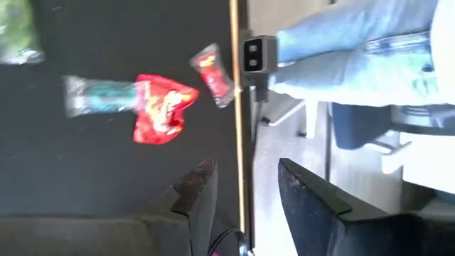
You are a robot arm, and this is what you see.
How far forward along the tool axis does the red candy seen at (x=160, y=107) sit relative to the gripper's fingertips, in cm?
about 15.3 centimetres
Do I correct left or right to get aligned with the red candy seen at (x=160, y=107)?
left
